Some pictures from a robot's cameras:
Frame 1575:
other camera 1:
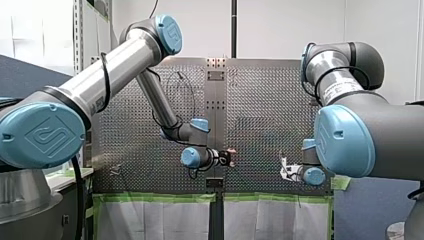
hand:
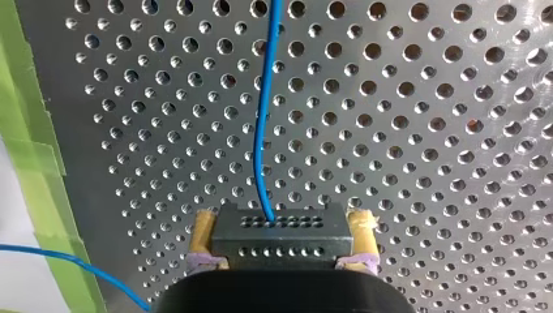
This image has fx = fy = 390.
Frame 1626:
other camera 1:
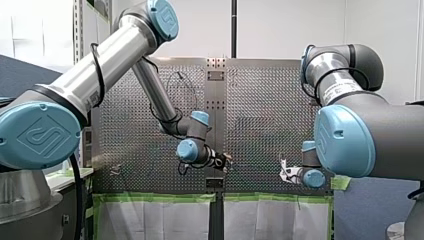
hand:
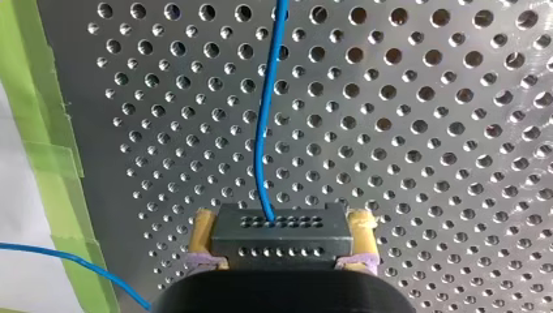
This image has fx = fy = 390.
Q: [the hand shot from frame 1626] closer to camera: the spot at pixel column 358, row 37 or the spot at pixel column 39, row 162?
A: the spot at pixel column 358, row 37
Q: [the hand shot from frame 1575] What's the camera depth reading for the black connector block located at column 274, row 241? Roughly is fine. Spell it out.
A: five inches
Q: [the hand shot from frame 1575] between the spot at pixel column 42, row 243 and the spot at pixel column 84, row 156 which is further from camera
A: the spot at pixel column 42, row 243
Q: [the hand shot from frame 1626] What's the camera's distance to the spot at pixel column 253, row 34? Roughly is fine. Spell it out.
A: eight inches
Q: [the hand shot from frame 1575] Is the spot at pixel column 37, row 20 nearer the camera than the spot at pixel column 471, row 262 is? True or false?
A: true
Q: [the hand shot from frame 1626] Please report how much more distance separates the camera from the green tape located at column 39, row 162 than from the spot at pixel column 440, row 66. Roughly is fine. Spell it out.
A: three inches
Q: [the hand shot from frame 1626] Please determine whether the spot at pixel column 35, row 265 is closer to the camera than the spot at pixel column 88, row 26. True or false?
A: false
